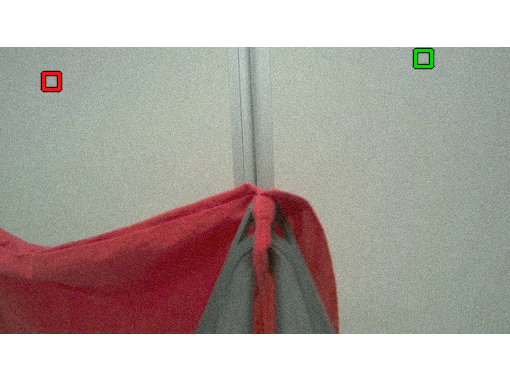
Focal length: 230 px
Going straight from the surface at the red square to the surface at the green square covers 709 mm.
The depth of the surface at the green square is 309 mm.
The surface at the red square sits 500 mm from the camera.
